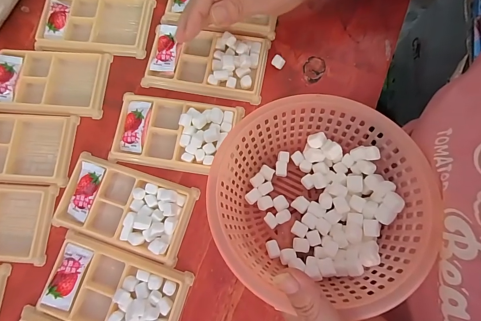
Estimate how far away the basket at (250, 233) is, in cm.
24.7
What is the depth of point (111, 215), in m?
0.276
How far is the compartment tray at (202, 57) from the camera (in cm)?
31.8
